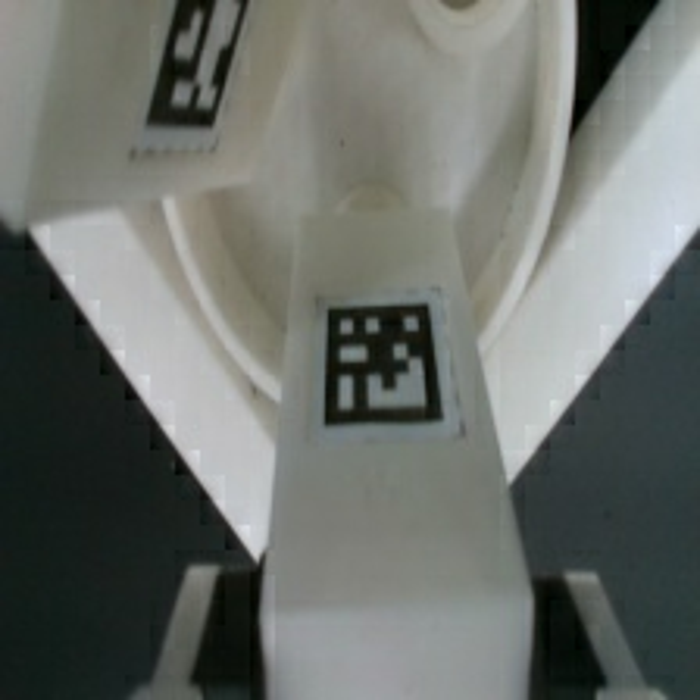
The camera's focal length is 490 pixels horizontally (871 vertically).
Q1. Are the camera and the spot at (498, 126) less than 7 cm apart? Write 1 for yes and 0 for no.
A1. 0

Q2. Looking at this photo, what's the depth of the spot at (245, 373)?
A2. ~14 cm

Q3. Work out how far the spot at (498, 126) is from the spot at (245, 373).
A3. ~8 cm

